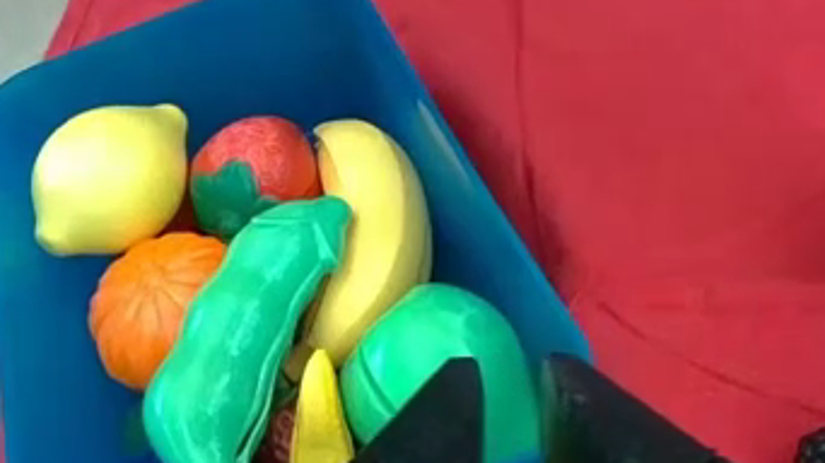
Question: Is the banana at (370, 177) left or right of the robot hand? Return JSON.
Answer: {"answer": "left"}

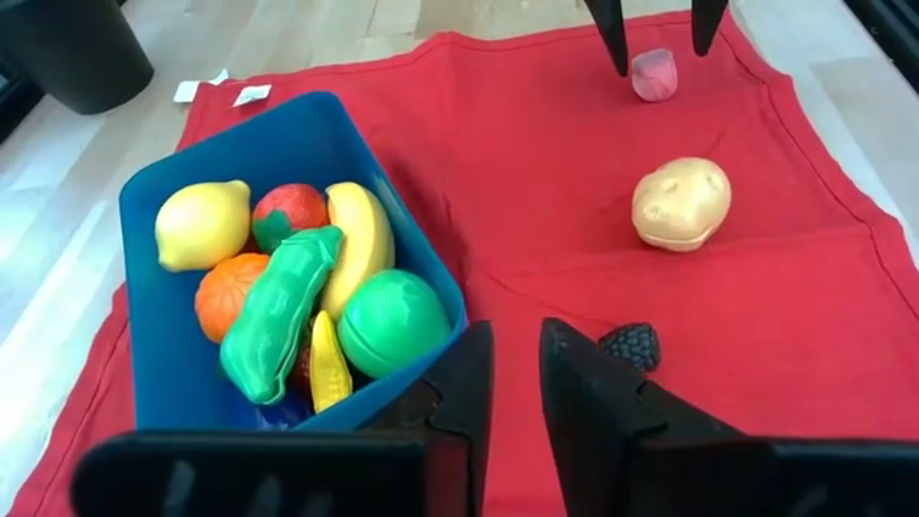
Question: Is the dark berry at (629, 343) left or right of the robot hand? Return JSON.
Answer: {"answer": "right"}

